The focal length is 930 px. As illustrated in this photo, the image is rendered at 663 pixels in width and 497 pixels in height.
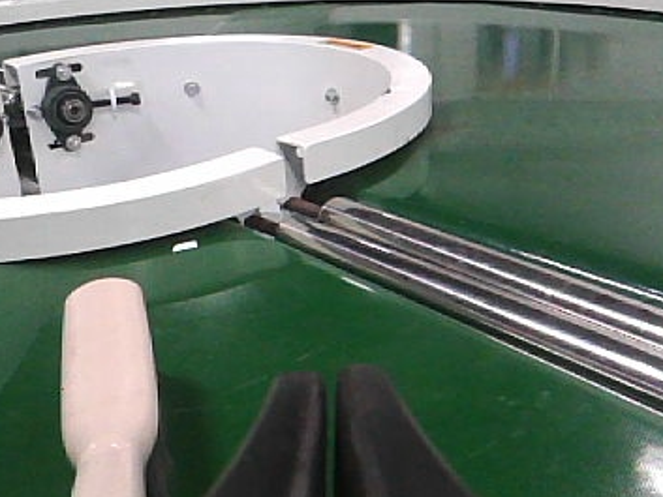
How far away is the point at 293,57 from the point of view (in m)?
1.095

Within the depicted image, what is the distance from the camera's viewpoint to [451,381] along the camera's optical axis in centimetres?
46.3

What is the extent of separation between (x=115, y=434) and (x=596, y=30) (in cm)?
105.1

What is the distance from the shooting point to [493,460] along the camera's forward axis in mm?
405

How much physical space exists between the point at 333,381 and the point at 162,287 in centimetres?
16.1

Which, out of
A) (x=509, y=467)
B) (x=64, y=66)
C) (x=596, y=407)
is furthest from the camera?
(x=64, y=66)

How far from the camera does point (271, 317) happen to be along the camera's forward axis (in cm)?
53.8

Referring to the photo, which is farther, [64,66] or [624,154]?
[64,66]

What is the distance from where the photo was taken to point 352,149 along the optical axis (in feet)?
2.408

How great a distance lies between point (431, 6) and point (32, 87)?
2.276 ft

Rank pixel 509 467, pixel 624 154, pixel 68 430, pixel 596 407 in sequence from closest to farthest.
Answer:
pixel 68 430
pixel 509 467
pixel 596 407
pixel 624 154

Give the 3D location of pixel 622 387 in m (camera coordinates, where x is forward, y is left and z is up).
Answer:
(0.448, -0.138, -0.066)

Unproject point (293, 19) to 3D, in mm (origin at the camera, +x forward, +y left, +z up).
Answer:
(1492, 60, 372)

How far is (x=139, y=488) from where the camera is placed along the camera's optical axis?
0.977 ft

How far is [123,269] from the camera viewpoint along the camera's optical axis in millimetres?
611

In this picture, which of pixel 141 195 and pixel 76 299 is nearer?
pixel 76 299

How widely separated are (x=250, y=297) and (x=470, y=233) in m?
0.167

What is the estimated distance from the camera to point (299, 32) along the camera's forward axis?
1396 mm

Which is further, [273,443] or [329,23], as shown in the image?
[329,23]

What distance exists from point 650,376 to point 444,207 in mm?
257

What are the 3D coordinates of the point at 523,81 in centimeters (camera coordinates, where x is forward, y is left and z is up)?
(101.3, -21.0, 18.3)

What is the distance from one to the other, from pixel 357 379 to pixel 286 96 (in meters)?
1.017

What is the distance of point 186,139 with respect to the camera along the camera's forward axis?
1.159 metres
